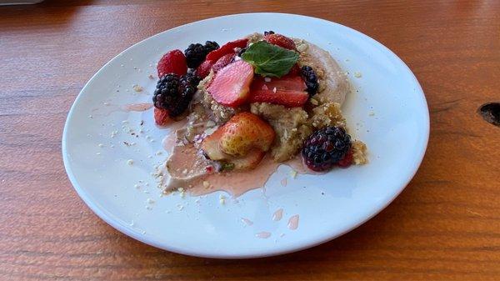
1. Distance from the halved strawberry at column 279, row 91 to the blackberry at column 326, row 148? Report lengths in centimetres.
5.7 centimetres
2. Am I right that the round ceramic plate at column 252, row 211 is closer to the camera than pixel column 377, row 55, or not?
yes
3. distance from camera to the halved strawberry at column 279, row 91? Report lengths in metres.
0.479 metres
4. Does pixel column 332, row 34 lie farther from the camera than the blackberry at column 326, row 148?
yes
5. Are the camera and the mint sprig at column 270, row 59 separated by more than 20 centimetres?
yes
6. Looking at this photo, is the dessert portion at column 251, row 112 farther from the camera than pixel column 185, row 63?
no
